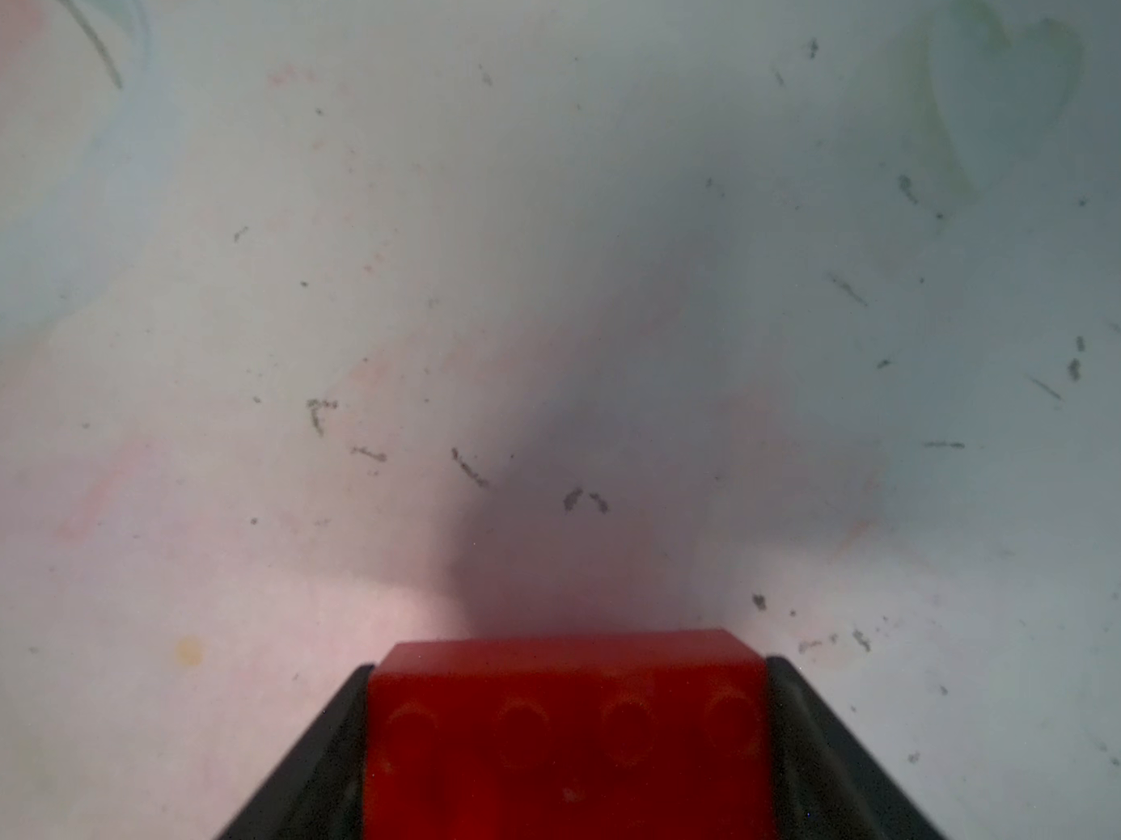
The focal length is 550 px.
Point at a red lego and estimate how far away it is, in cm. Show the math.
Position in the image: (546, 736)
Endpoints: (367, 735), (769, 735)
Size in pixels = 769 − 367 = 402 px
Real size ≈ 5.7 cm
Depth = focal length × real size ÷ size in pixels = 550 × 5.7 ÷ 402 = 7.8 cm
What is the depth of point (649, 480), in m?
0.115
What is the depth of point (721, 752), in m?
0.077
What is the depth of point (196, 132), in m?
0.099
